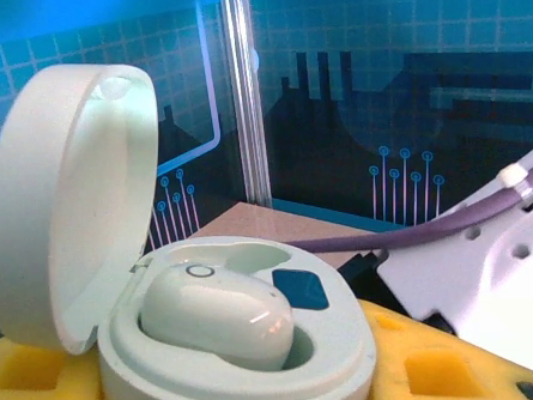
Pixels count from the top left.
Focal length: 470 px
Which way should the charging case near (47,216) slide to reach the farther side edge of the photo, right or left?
right
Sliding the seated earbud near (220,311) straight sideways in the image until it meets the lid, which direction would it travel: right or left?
left
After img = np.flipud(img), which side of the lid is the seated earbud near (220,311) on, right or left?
right
